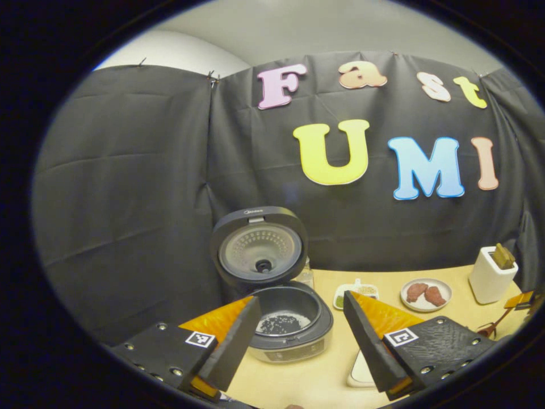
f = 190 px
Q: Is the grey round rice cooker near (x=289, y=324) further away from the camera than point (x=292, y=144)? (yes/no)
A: No
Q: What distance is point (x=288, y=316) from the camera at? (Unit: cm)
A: 45.1
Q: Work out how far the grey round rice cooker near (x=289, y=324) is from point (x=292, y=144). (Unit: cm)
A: 84.1
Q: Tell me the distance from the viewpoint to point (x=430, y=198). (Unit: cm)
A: 58.7
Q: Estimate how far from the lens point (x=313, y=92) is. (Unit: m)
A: 0.757
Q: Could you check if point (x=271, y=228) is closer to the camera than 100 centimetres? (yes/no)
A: Yes
